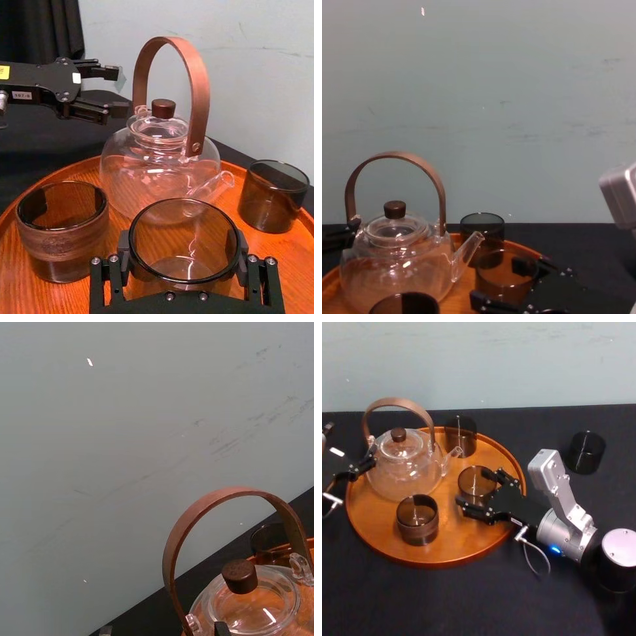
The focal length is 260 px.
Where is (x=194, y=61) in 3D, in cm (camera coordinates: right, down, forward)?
(3.3, -8.4, 22.7)

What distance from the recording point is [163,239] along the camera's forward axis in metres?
0.19

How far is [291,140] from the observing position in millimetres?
401

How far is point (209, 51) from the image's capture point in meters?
0.49

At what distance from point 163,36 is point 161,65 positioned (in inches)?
15.03

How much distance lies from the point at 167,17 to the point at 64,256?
53.9 centimetres

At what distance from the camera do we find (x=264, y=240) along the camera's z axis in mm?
267

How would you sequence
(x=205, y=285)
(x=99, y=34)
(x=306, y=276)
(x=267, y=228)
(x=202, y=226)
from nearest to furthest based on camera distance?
(x=205, y=285), (x=202, y=226), (x=306, y=276), (x=267, y=228), (x=99, y=34)

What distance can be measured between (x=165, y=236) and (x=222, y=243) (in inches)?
1.67

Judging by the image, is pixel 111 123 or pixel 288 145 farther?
pixel 111 123

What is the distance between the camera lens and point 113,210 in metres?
0.30

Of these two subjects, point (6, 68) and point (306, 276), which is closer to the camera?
point (306, 276)

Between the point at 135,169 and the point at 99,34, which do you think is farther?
the point at 99,34

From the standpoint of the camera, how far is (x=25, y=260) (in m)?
0.23

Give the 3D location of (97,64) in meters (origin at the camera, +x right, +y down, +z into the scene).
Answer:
(-0.080, -0.124, 0.351)

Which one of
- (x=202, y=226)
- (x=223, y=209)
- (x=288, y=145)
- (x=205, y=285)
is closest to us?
(x=205, y=285)

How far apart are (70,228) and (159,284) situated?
0.268 feet

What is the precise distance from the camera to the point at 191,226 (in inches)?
7.48

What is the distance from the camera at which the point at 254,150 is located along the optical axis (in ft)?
1.51

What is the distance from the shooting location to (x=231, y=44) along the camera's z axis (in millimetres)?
452

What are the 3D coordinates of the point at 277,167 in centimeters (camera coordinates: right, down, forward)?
(14.3, 1.2, 29.8)

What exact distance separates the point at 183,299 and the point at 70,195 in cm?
16.8

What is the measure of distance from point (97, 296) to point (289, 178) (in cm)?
24.2
